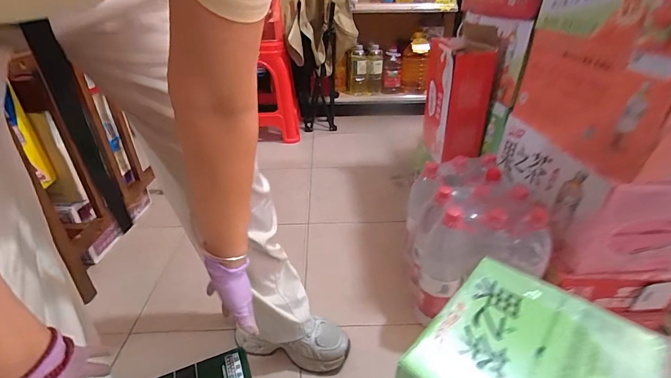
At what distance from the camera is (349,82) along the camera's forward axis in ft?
7.239

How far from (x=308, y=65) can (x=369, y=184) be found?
27.32 inches

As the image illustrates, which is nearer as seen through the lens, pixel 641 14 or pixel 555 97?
pixel 641 14

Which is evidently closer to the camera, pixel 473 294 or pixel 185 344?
pixel 473 294

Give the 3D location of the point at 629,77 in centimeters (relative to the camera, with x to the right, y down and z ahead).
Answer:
(55.2, -21.0, 63.5)

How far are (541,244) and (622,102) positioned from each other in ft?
1.040

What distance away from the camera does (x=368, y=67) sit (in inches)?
85.98

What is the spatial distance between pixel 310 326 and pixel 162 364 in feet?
1.121

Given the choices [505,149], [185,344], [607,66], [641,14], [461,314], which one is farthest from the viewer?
[505,149]

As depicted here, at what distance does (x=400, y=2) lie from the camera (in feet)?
6.713

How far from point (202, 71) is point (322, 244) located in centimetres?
84.0

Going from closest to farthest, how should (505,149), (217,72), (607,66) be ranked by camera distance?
(217,72) → (607,66) → (505,149)

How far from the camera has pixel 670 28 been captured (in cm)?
55.1

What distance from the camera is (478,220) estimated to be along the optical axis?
2.323 ft

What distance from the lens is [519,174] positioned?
88.6cm

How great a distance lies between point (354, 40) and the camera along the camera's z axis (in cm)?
179.0

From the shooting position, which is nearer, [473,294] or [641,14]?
[473,294]

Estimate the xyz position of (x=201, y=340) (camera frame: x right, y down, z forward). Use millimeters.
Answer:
(-303, 344, 767)

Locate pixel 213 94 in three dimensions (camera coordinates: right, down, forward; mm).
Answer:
(-116, -90, 320)

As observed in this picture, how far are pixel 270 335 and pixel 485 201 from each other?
53.3 cm

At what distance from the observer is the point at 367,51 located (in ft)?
7.194

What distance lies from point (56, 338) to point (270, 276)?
1.147 ft

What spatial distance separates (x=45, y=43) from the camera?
1.241ft
